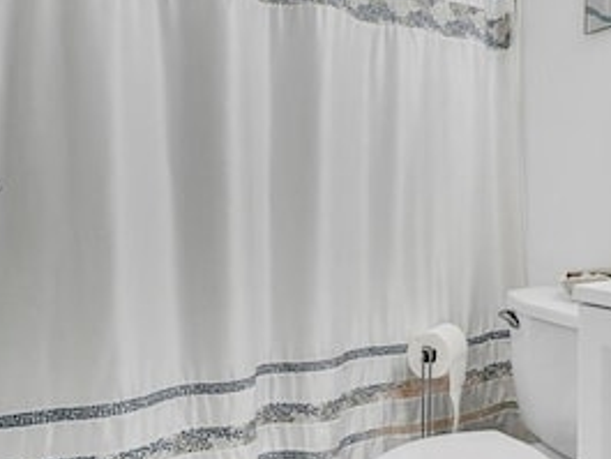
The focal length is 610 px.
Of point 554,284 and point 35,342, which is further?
point 554,284

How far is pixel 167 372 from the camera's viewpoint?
1437 millimetres

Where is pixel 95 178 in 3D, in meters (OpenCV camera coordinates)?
(-0.41, -0.11, 1.37)

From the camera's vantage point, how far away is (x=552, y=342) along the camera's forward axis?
129 cm

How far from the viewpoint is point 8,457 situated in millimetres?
1339

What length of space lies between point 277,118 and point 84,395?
727 mm

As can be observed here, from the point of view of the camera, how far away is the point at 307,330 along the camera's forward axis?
5.15 ft

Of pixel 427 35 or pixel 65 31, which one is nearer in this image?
pixel 65 31

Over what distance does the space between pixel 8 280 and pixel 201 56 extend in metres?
0.60

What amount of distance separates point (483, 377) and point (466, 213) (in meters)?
0.49

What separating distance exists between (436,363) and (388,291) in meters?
0.23

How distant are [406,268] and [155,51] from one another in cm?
83

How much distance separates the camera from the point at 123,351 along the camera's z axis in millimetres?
1387

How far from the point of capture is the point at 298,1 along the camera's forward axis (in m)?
1.54

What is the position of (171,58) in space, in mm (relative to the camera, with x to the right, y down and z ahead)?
(-279, -386, 1436)

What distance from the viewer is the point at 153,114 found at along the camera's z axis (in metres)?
1.41

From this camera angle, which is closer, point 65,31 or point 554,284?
point 65,31

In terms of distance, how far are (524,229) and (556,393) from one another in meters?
0.65

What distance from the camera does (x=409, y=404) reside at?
1697mm

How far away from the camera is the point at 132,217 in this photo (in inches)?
55.3

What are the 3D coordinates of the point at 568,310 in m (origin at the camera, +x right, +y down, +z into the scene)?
(0.58, 0.18, 1.25)
